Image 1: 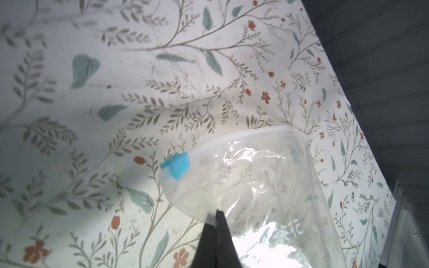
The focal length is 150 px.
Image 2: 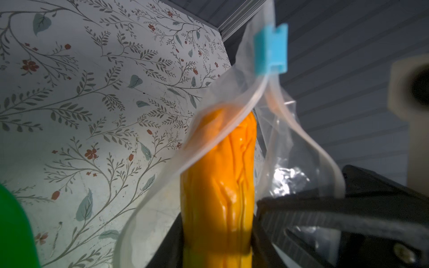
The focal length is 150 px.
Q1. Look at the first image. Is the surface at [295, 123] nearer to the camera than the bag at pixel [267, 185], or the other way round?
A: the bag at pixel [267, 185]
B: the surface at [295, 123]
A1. A

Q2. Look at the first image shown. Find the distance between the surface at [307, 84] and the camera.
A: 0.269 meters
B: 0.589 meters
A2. A

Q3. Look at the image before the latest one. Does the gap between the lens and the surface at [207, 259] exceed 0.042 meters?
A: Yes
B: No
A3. A

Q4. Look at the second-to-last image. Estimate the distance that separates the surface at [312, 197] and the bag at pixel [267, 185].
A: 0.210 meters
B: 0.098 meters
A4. B

